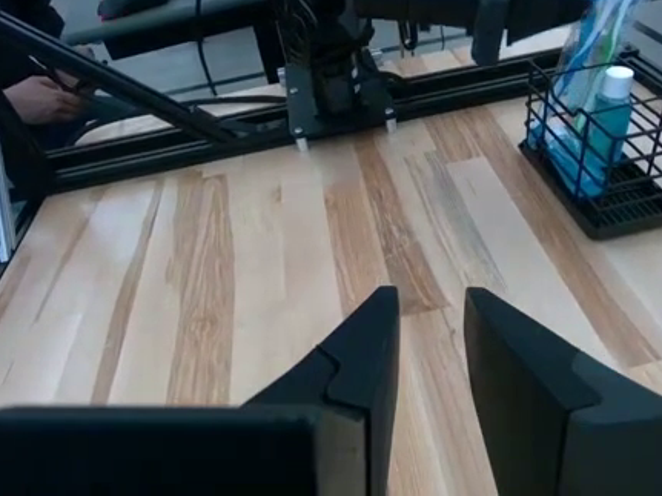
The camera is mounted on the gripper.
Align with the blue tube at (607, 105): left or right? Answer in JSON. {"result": "right"}
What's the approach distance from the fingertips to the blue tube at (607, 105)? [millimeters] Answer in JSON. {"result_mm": 341}
